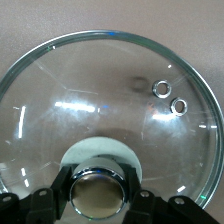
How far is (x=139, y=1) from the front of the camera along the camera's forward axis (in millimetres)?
161

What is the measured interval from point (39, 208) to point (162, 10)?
0.565 feet

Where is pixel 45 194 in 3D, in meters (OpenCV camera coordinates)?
(-0.040, 0.050, 0.114)

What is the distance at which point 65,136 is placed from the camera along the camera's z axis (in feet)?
0.621

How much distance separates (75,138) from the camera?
0.621ft

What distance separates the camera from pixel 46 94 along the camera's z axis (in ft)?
0.587

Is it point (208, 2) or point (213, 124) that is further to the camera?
point (213, 124)

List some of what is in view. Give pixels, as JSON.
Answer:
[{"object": "glass lid", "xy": [100, 90]}]

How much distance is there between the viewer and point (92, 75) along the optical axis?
0.175 metres

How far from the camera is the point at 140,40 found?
169 mm

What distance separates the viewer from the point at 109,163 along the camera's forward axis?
14.5 cm

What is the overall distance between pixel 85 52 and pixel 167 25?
0.248ft

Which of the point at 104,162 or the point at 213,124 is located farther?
the point at 213,124

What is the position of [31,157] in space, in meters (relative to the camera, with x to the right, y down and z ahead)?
(-0.084, 0.047, 0.197)

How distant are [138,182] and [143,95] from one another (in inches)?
3.10

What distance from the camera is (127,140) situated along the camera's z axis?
185 mm

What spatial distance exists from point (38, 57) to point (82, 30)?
0.047 metres

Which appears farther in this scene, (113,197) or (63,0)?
(63,0)
